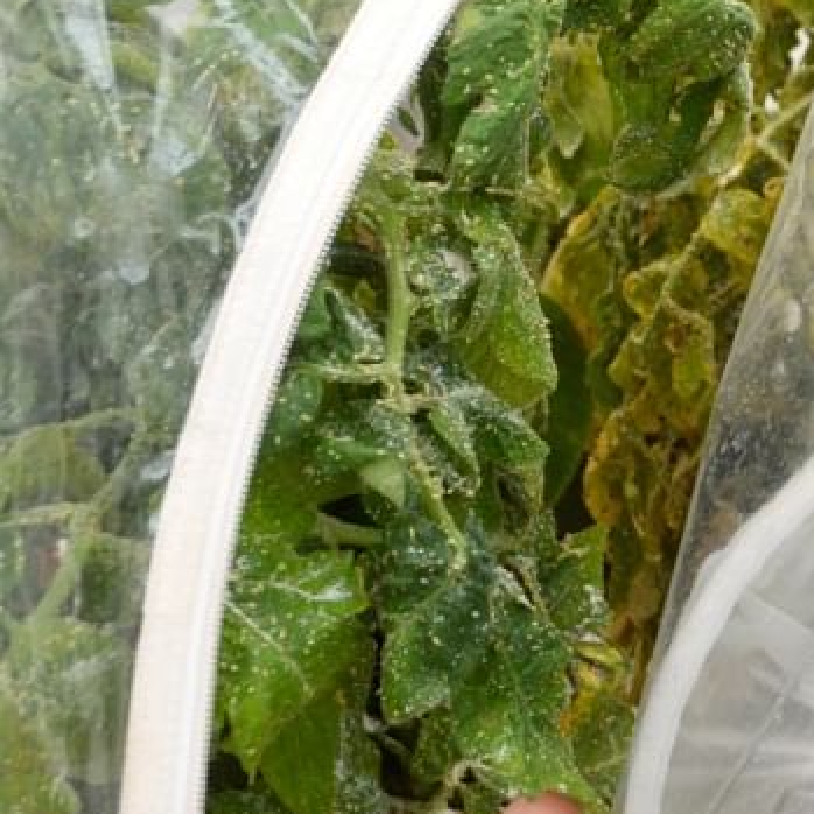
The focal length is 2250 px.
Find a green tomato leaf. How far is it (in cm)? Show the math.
Pixel: (285, 640)
Opposite edges: (243, 766), (316, 553)
Size in the image = √((316 − 243)² + (766 − 553)²) = 225 px
Real size ≈ 6.7 cm
Depth = focal length × real size / size in the image = 2250 × 6.7 / 225 = 67.0 cm
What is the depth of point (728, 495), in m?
0.933
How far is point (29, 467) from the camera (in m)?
0.646
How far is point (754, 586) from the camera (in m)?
0.881
